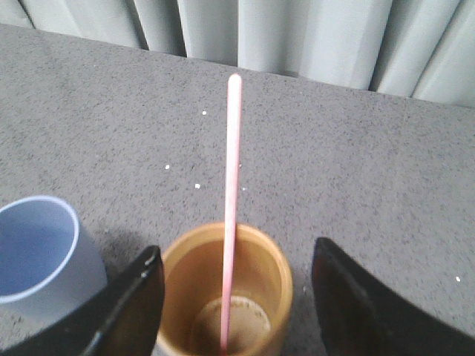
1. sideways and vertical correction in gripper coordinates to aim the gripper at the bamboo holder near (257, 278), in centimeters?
right by 1.2 centimeters; down by 9.7 centimeters
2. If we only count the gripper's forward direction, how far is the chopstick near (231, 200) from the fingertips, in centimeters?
around 9.7 centimeters
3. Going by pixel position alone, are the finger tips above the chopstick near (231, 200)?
no
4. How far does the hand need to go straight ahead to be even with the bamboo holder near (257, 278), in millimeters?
around 124 millimeters
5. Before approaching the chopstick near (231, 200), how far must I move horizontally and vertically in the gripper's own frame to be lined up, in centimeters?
left by 0.6 centimeters; down by 2.2 centimeters
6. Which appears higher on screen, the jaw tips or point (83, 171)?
point (83, 171)
